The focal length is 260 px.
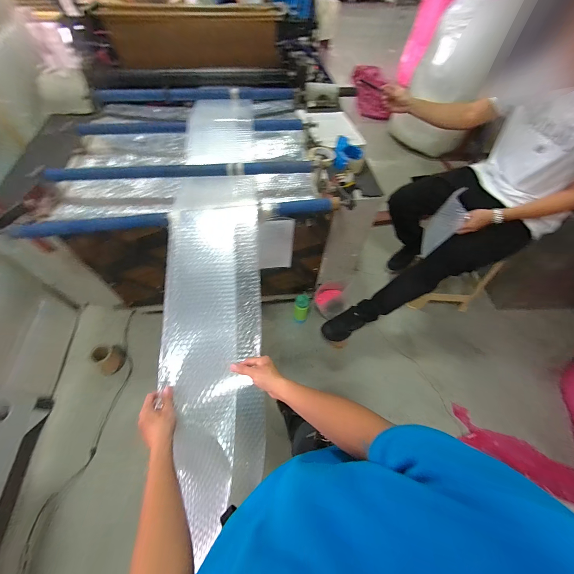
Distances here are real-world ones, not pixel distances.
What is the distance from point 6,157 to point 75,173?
26.69 inches

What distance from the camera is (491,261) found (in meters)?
1.120

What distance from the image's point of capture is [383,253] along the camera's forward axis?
161.9cm

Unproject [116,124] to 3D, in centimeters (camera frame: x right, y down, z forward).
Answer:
(-71.6, -68.3, 108.7)

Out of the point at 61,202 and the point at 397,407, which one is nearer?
the point at 61,202

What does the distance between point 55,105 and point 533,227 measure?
84.52 inches

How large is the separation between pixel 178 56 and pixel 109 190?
2.682 feet

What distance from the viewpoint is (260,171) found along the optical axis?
85.1cm

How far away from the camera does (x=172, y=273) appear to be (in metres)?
0.645

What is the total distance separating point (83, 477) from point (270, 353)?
3.102 feet

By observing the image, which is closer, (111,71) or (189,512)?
(189,512)

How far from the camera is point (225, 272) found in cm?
65.0

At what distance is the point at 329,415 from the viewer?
17.24 inches

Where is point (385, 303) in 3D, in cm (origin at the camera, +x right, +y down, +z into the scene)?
(47.0, 7.9, 123.6)

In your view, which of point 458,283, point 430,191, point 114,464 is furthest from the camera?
point 458,283

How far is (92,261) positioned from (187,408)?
2.523ft

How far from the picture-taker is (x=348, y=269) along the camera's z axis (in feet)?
4.064

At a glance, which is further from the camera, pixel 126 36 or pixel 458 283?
pixel 458 283

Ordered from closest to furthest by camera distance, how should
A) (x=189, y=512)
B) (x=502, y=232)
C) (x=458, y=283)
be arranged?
(x=189, y=512) → (x=502, y=232) → (x=458, y=283)

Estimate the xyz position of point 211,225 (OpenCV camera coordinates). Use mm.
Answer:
(-205, -167, 702)

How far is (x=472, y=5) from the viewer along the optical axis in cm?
164.5

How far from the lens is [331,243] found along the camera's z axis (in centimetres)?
117.3

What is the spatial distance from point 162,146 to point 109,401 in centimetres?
119.1
